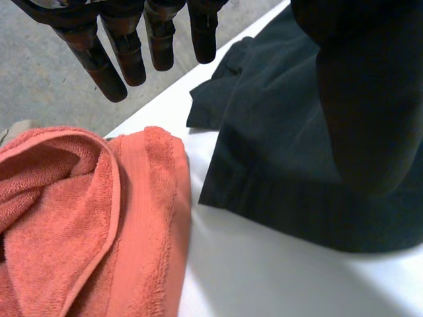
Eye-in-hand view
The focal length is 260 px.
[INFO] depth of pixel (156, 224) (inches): 9
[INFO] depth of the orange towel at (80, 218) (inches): 10
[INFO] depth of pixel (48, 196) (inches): 10
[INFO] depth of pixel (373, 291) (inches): 5
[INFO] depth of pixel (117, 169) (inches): 10
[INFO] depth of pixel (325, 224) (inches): 6
